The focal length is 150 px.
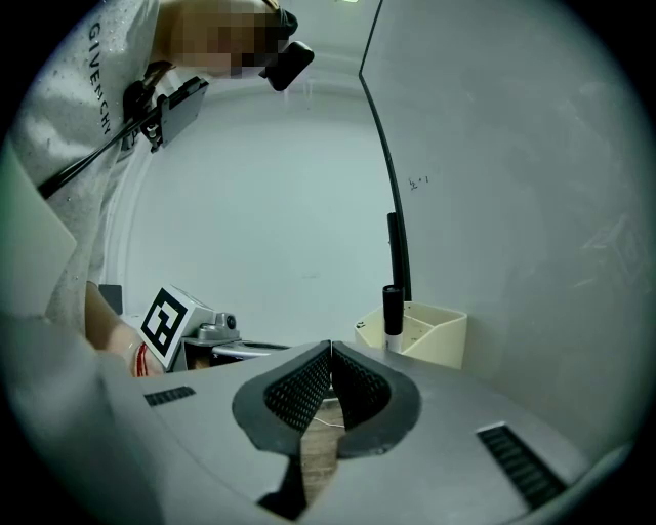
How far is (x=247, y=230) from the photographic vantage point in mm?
1116

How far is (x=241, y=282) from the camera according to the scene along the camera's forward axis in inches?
44.38

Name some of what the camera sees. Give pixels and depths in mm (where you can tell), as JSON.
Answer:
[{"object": "box", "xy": [436, 333]}, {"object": "marker", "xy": [392, 309], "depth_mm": 112}]

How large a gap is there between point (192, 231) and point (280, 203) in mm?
783

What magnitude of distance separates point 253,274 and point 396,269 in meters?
1.12

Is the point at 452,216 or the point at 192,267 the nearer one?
the point at 452,216

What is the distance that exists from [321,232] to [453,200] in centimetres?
111.4

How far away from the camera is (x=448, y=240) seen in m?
0.17

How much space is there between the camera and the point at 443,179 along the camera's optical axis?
0.16 meters

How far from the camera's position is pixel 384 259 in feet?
4.43

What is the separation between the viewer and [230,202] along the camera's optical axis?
1.07m

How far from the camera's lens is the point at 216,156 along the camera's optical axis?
1.01 m

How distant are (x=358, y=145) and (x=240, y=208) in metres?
1.17

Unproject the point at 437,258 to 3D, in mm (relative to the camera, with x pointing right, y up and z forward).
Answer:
(150, 4, 188)

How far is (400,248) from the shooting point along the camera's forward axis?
0.888 feet

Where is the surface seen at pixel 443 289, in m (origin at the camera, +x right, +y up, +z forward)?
(0.153, -0.037, 0.177)

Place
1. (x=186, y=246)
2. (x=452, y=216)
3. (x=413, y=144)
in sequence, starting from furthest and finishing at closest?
(x=186, y=246) → (x=413, y=144) → (x=452, y=216)

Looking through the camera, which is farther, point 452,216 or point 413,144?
point 413,144
